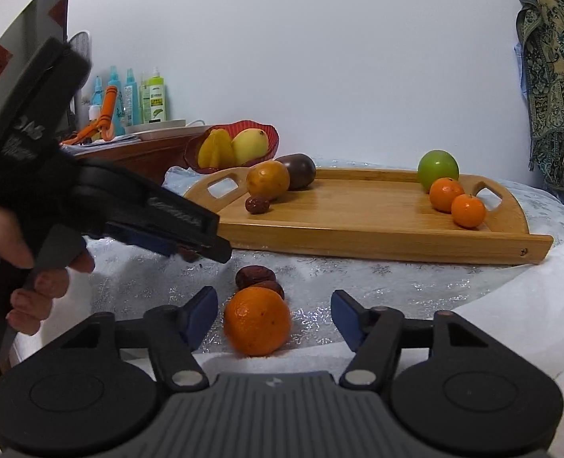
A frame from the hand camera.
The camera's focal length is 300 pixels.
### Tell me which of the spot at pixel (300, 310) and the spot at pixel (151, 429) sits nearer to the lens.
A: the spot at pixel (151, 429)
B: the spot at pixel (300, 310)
A

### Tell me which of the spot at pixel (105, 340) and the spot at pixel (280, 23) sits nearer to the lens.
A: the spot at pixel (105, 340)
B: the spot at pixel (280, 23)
A

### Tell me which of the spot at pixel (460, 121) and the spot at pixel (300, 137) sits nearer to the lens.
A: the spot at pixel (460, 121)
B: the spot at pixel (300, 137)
A

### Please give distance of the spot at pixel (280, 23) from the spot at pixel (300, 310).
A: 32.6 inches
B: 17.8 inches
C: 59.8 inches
A

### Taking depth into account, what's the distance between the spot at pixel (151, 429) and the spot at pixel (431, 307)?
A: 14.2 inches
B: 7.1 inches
B

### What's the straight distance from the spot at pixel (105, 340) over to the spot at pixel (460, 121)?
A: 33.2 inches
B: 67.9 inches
A

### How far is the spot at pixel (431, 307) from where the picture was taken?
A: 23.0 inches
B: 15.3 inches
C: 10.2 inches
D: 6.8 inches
D

